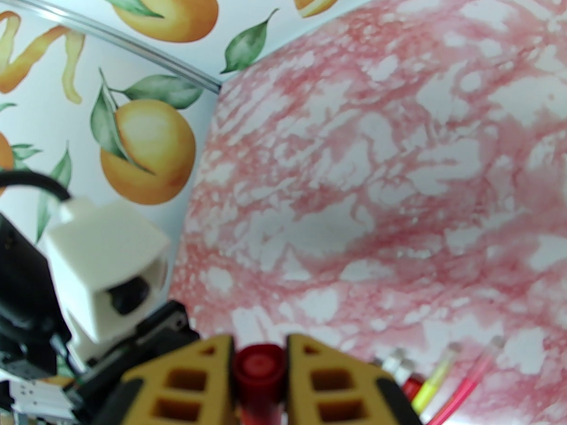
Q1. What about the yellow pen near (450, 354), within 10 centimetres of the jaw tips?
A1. No

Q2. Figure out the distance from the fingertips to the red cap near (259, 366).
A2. 1.6 centimetres

